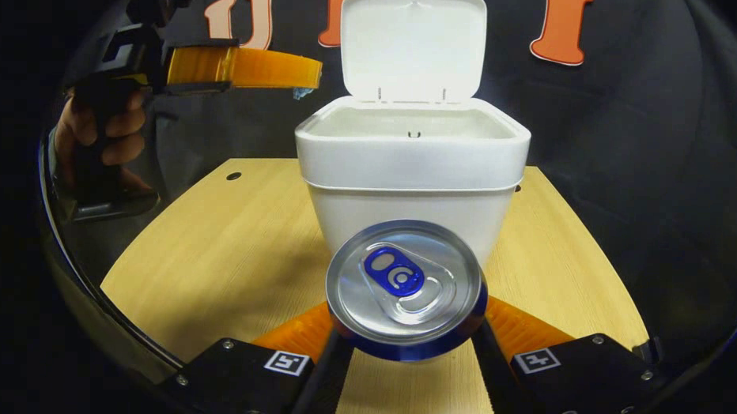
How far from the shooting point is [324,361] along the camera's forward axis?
8.4cm

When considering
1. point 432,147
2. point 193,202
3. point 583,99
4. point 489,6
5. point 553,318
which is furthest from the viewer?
point 193,202

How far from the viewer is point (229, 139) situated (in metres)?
0.808

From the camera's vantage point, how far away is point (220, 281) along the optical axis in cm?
38.8

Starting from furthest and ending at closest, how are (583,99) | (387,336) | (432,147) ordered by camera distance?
1. (583,99)
2. (432,147)
3. (387,336)

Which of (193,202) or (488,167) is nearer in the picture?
(488,167)

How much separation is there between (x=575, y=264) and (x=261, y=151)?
0.949m

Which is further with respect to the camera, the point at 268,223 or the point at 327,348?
the point at 268,223

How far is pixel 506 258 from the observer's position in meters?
0.372

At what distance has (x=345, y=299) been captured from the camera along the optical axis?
10.1 cm

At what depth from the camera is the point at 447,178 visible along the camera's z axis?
0.177m

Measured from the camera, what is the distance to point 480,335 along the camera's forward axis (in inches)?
3.86

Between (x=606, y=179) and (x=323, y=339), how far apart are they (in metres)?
0.806

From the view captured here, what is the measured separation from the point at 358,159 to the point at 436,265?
0.360 ft

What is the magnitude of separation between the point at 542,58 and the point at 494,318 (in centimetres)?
61.7

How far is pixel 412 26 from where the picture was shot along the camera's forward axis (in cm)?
23.9

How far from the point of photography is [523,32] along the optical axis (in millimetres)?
347

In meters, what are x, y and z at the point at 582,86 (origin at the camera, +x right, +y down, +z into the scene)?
(0.514, -0.332, 0.383)

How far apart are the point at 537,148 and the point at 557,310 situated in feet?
1.705

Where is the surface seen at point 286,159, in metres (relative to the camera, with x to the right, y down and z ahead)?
(-0.283, -0.174, 0.818)

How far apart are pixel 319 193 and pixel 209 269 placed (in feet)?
1.233

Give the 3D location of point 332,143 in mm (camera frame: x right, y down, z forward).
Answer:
(-27, -52, 177)

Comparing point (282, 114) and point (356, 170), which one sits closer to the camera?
point (356, 170)
